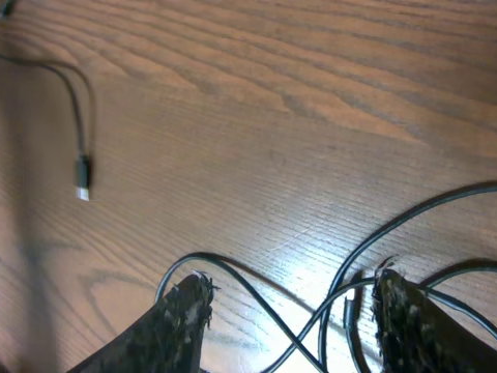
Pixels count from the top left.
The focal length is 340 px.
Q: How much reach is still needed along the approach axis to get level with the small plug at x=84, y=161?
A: 0.246 meters
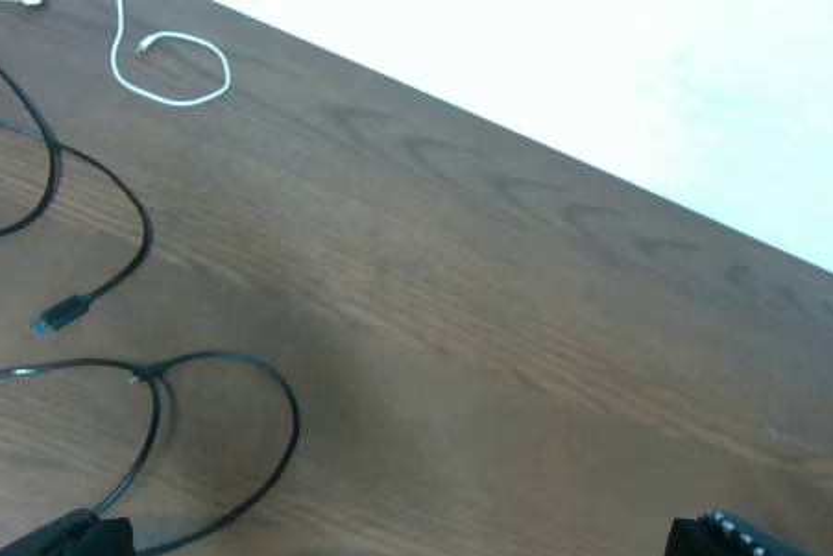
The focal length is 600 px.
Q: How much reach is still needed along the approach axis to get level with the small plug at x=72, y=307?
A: 0.338 meters
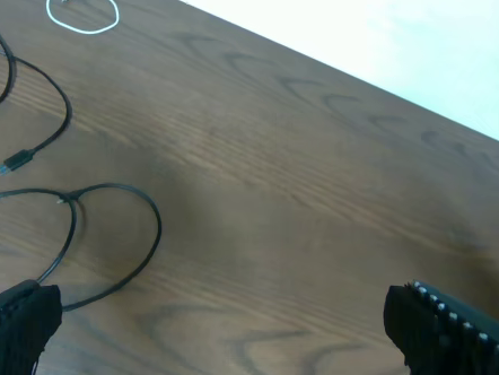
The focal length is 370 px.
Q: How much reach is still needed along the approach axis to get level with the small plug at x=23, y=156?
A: 0.340 meters
